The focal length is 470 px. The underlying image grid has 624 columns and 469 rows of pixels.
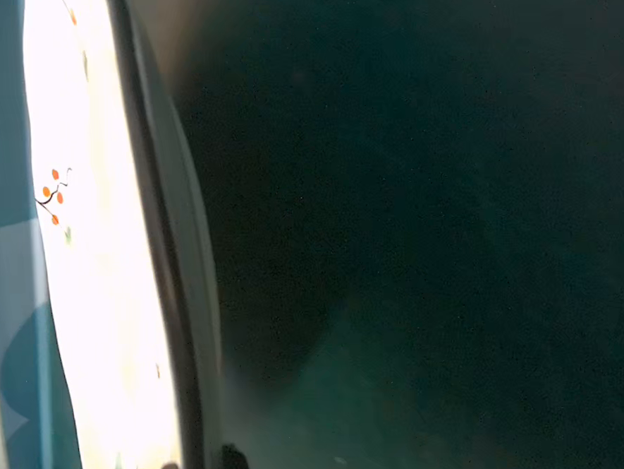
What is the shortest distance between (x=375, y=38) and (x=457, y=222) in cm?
3.5

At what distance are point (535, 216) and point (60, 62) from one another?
0.11 m

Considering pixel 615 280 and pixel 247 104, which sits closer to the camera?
pixel 615 280

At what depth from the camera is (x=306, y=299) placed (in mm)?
122

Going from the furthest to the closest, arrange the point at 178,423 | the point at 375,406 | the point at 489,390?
the point at 375,406, the point at 489,390, the point at 178,423

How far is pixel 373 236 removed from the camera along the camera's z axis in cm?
10.3

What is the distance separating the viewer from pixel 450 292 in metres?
0.09

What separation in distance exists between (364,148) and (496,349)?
40 millimetres

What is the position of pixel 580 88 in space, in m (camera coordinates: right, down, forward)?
(0.033, -0.018, 0.073)

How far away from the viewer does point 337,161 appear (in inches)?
4.16

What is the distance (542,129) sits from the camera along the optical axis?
7.7 centimetres

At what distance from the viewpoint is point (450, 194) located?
0.291 ft

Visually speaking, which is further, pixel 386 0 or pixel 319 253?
pixel 319 253

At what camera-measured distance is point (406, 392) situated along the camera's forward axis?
0.10 metres

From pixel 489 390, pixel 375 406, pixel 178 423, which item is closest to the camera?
pixel 178 423

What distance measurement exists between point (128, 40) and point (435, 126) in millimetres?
53

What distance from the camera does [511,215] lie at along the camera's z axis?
82 mm

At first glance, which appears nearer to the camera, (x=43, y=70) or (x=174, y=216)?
(x=174, y=216)

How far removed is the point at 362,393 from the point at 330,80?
0.06 metres

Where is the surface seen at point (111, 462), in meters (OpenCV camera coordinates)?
(-0.062, 0.066, 0.138)

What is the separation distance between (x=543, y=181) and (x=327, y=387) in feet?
0.22

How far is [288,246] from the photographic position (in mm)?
123

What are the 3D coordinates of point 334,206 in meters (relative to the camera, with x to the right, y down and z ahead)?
(0.004, -0.006, 0.109)
